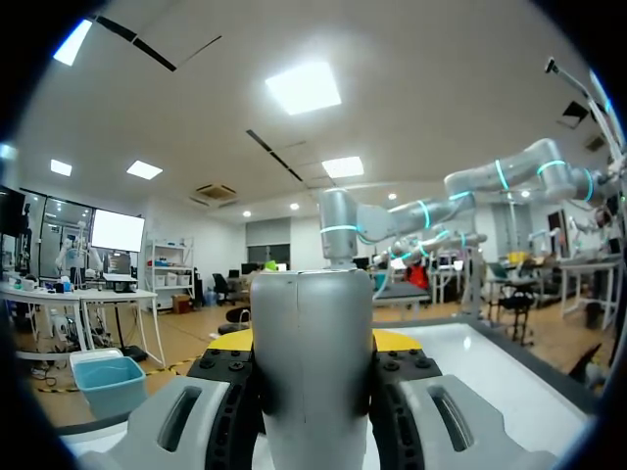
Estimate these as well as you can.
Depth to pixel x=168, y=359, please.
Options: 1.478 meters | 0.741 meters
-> 1.478 meters
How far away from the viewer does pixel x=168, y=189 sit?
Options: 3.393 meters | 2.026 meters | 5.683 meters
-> 3.393 meters
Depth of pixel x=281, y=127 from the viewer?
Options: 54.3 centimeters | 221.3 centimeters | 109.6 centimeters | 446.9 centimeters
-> 221.3 centimeters
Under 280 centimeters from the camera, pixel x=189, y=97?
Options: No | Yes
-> Yes
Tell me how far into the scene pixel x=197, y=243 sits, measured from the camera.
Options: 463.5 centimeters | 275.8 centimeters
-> 463.5 centimeters
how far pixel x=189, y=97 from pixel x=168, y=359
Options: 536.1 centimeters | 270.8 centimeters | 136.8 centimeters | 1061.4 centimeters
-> 270.8 centimeters
